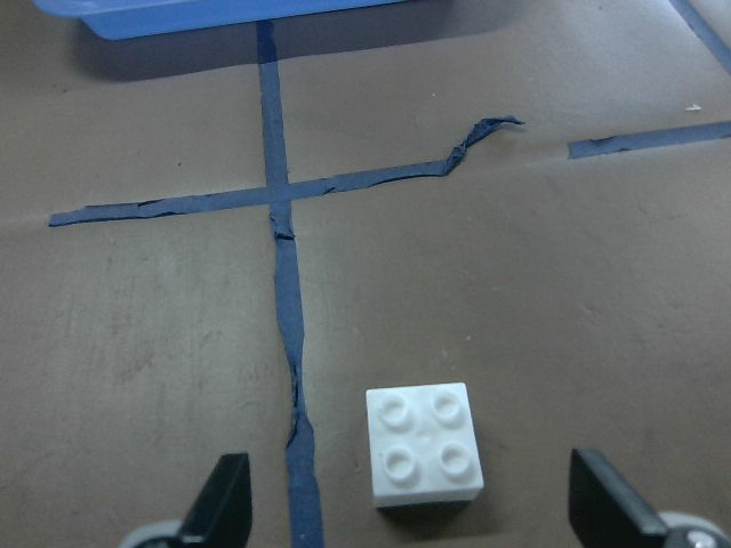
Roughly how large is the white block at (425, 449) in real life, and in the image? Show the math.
Physical span ≈ 3.2 cm
Opposite edges: (420, 386), (429, 501)
Apparent span = √((429 - 420)² + (501 - 386)²) = 115 px
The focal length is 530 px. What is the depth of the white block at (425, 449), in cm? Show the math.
Depth = focal length · physical span / apparent span = 530 · 3.2 / 115 = 14.7 cm
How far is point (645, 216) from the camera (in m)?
0.221
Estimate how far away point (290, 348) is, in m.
0.196
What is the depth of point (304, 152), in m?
0.251
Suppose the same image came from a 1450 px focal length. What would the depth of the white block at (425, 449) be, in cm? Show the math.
Depth = focal length · physical span / apparent span = 1450 · 3.2 / 115 = 40.3 cm
